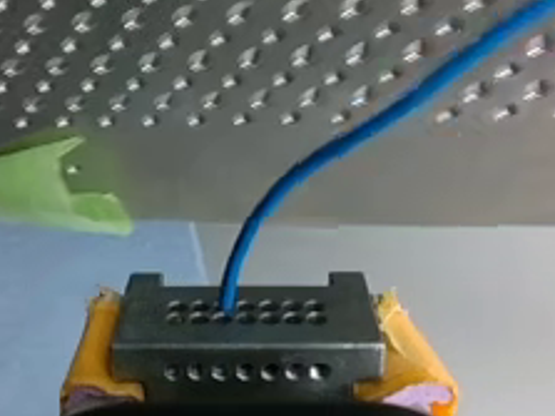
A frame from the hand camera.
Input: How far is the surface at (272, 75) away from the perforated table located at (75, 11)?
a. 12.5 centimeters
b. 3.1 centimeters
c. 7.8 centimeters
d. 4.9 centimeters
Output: c
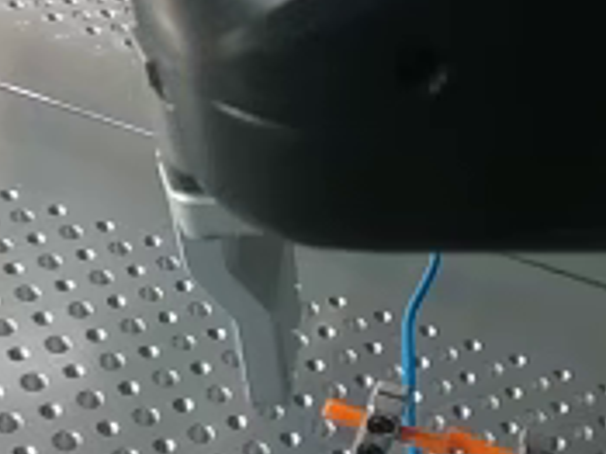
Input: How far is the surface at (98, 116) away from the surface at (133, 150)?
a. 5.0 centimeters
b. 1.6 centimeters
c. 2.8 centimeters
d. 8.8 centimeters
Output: c
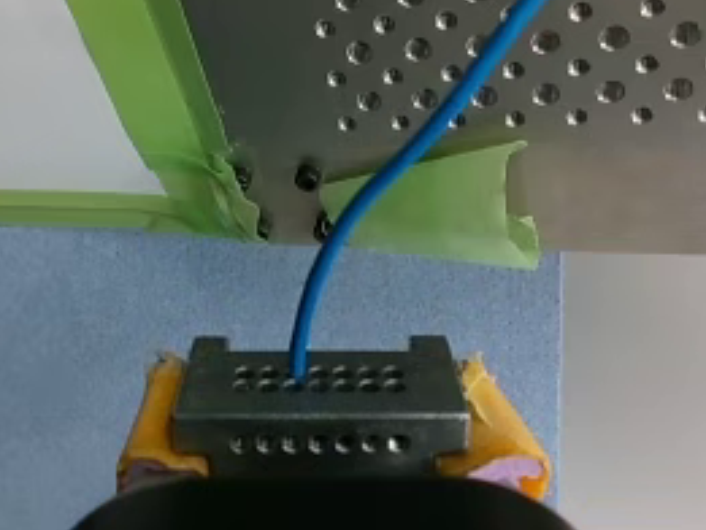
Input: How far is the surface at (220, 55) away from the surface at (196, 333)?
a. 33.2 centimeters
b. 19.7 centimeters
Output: b
